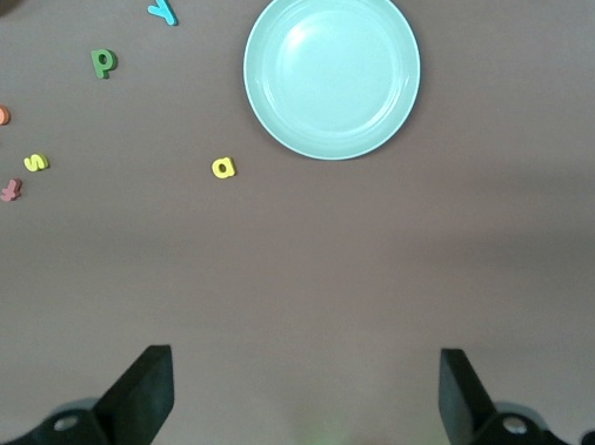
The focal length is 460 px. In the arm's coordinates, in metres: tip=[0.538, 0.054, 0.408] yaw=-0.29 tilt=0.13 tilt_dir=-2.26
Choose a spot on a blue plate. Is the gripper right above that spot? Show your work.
Blue plate: at (331, 61)
Where the gripper would land: (345, 162)
Offset right in the image ~ -0.016 m
Offset up in the image ~ 0.119 m
Image right, in the arm's axes = (cos(yaw), sin(yaw)) = (cos(-0.29), sin(-0.29)) = (0.958, -0.286)
Image up, in the arm's axes = (-sin(yaw), cos(yaw)) = (0.286, 0.958)
Move = offset right * image right + offset up * image up = -0.016 * (0.958, -0.286) + 0.119 * (0.286, 0.958) = (0.019, 0.119) m
New position = tip + move = (0.538, 0.054) + (0.019, 0.119) = (0.557, 0.173) m
Distance to move = sqrt(0.019**2 + 0.119**2) = 0.121 m
Lined up (within 0.02 m)? 0.121 >= 0.02, so no
